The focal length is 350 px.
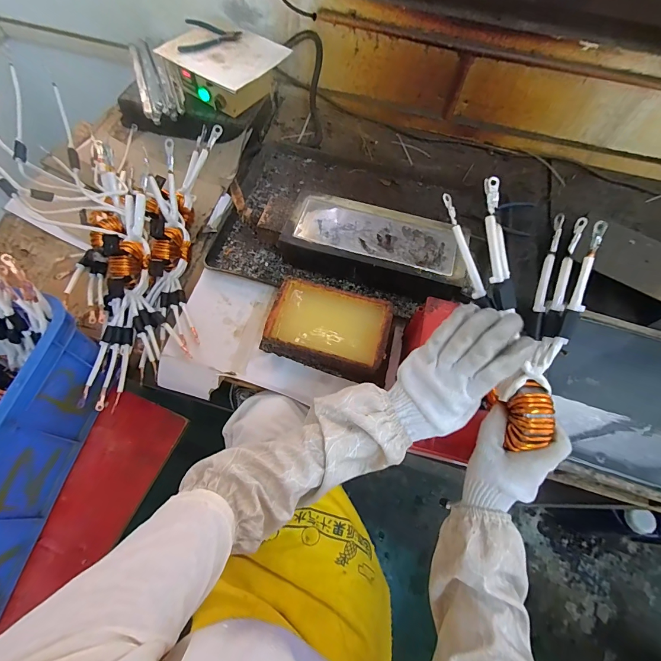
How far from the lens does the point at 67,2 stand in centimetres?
101.3

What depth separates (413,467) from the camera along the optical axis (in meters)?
1.24

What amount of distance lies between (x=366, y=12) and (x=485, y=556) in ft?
3.39

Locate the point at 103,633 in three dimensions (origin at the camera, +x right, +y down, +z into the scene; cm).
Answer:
(-12.5, 16.7, 19.1)

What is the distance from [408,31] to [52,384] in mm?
989

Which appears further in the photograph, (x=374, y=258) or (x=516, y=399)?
(x=374, y=258)

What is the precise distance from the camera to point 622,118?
32.32 inches

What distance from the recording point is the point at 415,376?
37.6cm

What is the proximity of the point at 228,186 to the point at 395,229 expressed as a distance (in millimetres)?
388

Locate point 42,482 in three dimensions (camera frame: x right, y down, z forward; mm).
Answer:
(-458, 242, 553)

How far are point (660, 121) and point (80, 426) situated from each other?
1.39m

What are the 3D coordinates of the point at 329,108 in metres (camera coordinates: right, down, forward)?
(-0.002, -0.600, 0.940)

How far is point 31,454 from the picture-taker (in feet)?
1.73

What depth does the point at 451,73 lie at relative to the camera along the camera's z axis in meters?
0.85

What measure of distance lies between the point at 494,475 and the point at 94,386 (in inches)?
24.64

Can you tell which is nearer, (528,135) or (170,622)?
(170,622)

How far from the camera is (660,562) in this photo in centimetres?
119.4

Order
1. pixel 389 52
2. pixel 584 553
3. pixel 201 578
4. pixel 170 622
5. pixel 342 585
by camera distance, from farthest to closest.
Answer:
pixel 584 553 → pixel 389 52 → pixel 342 585 → pixel 201 578 → pixel 170 622

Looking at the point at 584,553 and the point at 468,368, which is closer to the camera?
the point at 468,368

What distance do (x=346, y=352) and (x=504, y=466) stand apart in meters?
0.27

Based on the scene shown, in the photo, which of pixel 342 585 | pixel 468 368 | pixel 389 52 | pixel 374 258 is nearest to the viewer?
pixel 468 368

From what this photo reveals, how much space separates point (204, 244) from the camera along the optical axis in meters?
0.75

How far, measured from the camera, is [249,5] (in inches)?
33.04
